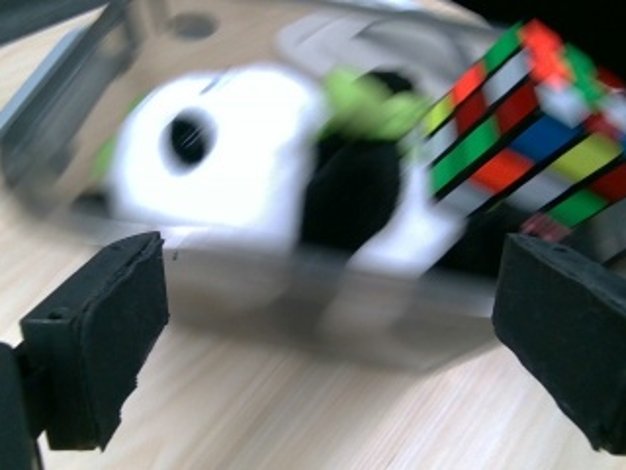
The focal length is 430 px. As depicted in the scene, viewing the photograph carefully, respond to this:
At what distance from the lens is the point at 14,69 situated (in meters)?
0.354

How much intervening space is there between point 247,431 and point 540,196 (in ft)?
0.590

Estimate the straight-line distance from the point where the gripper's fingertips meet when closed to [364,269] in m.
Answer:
0.025

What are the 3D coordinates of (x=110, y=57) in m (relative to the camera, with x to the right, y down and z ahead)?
(-0.096, -0.084, 0.195)

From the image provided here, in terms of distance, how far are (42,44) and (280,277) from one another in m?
0.389

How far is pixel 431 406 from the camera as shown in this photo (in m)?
0.242

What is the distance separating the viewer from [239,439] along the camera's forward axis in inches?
8.71

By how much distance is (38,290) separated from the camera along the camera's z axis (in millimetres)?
250

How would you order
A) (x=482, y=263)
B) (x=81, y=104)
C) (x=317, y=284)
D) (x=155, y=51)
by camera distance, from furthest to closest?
(x=155, y=51)
(x=81, y=104)
(x=482, y=263)
(x=317, y=284)

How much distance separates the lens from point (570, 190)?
16.2cm

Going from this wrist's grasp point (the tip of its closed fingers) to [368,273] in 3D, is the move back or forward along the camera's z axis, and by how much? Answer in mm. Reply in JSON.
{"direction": "forward", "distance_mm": 21}

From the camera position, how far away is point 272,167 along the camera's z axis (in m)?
0.172

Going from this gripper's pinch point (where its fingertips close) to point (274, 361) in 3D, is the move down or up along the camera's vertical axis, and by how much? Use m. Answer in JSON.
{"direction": "down", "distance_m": 0.066}

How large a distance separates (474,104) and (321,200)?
0.235ft

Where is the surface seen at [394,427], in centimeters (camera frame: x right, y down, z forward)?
(4.4, 10.5, 23.3)

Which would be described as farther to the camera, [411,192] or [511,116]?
[411,192]

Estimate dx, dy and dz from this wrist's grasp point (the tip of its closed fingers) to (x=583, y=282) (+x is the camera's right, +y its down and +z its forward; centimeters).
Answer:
(4.2, 0.1, -4.0)

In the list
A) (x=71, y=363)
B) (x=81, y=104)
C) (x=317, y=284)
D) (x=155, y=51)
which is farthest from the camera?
(x=155, y=51)

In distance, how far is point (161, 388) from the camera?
0.753 feet

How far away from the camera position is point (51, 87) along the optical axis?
0.167m

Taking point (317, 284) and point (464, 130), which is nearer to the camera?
point (317, 284)

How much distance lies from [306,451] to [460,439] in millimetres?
85

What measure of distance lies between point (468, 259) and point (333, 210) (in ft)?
0.179

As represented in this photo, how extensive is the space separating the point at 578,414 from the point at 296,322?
144 millimetres

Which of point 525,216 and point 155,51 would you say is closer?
point 525,216

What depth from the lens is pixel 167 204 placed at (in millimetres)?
170

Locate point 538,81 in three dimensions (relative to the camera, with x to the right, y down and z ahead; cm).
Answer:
(7.6, -5.2, 14.5)
